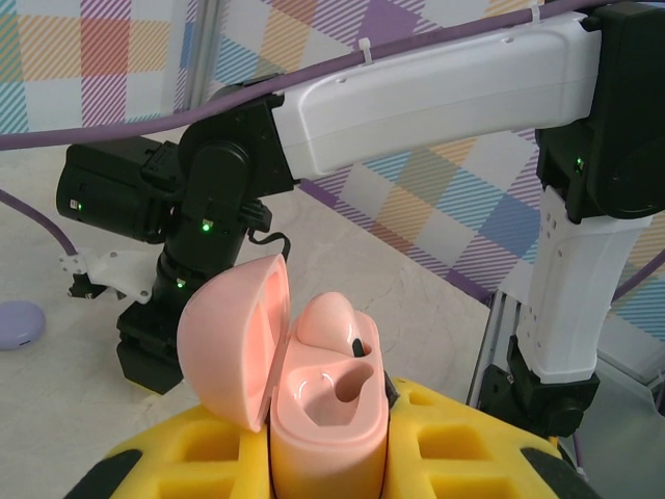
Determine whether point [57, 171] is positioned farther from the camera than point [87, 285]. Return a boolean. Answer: true
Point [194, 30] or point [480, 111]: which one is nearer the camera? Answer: Point [480, 111].
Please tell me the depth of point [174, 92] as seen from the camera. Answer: Point [174, 92] sits about 84.0 cm away.
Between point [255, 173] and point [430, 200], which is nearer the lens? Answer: The closer one is point [255, 173].
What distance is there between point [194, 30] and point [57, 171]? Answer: That's roughly 40.3 cm.
